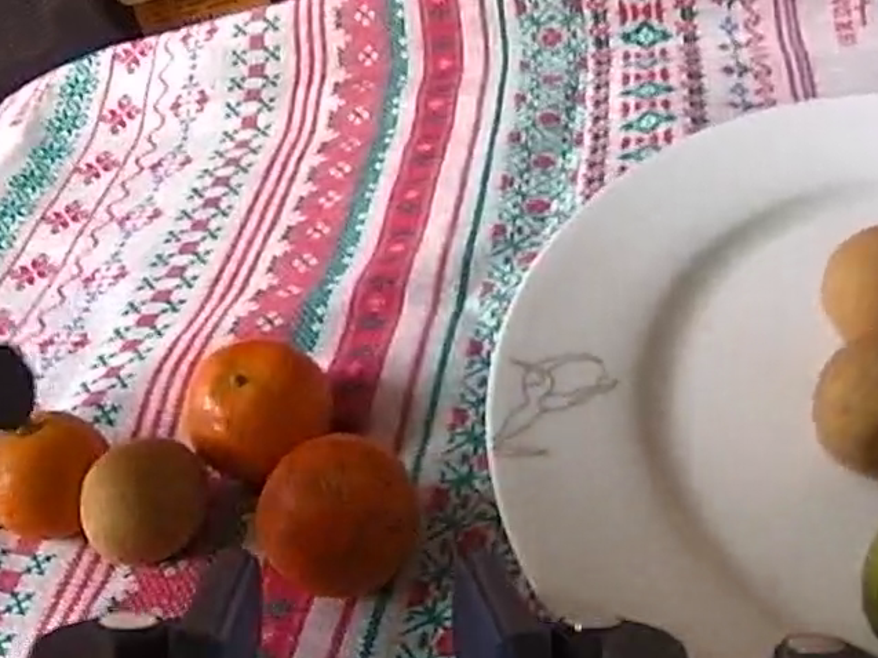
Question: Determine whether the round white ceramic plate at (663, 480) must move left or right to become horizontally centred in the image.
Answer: left

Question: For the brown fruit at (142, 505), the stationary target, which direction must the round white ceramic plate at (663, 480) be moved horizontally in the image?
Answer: left

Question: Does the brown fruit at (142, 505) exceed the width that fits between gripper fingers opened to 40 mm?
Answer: nope

